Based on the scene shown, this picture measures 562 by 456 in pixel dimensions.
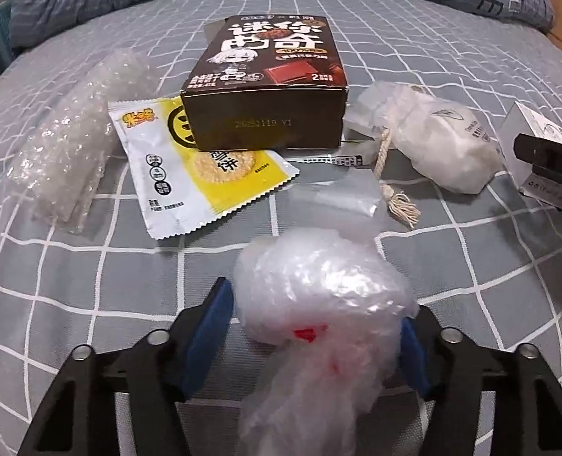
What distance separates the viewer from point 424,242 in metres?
0.130

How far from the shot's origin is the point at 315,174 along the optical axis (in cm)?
15.9

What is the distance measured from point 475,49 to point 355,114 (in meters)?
0.407

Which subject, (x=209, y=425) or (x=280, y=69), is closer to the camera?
(x=209, y=425)

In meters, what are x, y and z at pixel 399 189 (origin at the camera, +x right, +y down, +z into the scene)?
(0.068, -0.021, 0.150)

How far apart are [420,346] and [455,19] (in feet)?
2.435

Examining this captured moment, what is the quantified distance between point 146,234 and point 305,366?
0.361ft

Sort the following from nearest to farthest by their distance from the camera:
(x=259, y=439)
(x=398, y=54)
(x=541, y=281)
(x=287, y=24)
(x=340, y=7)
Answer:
1. (x=259, y=439)
2. (x=541, y=281)
3. (x=287, y=24)
4. (x=398, y=54)
5. (x=340, y=7)

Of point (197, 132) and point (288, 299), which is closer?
point (288, 299)

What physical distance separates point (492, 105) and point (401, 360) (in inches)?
10.59

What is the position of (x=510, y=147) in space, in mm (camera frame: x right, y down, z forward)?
(179, -62, 161)

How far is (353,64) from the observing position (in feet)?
0.781

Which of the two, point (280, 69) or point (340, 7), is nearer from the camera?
point (280, 69)

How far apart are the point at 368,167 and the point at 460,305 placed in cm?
9.6

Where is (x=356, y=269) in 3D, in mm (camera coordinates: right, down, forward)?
(23, 13, 86)

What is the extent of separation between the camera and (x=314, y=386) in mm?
76

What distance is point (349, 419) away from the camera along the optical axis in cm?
7.0

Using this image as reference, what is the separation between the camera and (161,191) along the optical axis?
0.459ft

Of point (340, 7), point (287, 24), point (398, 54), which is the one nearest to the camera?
point (287, 24)

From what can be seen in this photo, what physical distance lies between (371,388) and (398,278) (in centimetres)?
3.8

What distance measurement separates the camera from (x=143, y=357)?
0.069m

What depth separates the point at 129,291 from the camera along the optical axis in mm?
124

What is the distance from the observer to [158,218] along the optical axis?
0.130 metres
